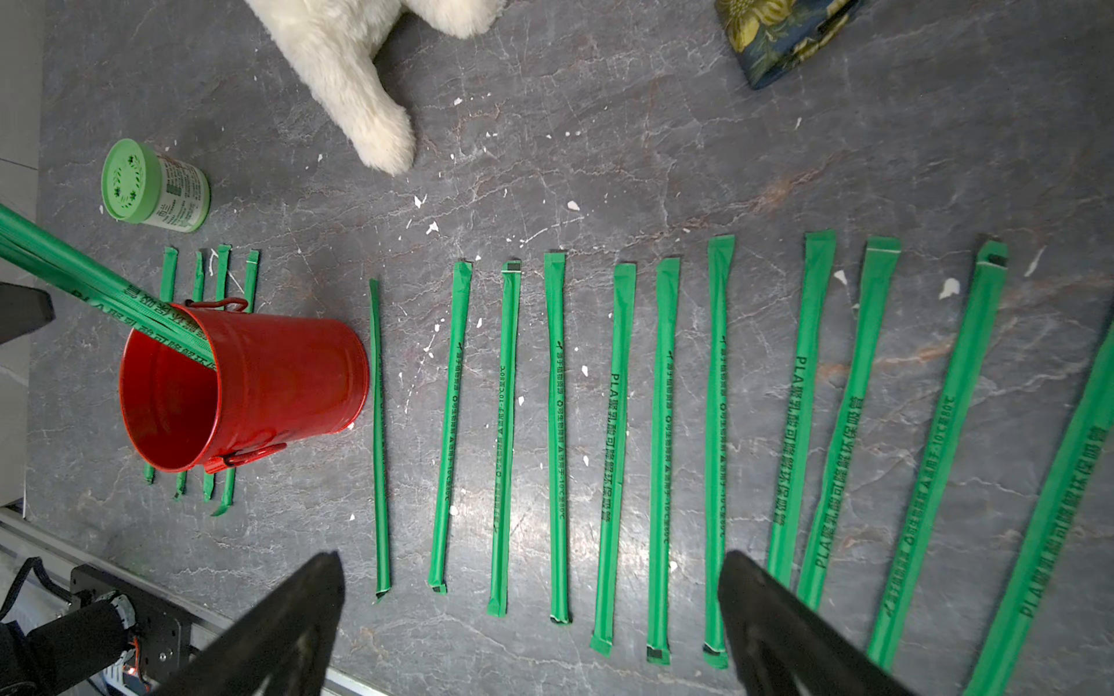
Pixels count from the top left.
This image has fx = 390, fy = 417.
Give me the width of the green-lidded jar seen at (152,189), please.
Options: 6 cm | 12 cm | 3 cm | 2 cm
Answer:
6 cm
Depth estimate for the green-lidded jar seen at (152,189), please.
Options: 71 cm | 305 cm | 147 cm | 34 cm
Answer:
34 cm
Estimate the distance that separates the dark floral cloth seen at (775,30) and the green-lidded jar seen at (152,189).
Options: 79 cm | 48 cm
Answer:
48 cm
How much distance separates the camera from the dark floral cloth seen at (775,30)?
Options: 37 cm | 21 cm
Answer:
21 cm
